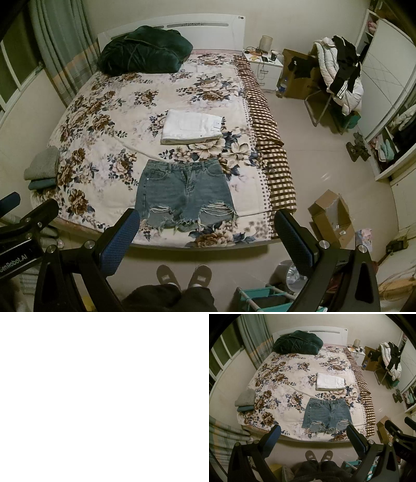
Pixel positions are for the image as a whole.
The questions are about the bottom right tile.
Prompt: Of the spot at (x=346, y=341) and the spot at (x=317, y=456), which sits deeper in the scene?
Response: the spot at (x=346, y=341)

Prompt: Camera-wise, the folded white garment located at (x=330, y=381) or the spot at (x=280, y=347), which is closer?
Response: the folded white garment located at (x=330, y=381)

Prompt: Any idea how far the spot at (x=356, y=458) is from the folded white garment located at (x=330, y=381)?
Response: 122.4cm

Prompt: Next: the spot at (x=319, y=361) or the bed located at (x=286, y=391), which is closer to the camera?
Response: the bed located at (x=286, y=391)

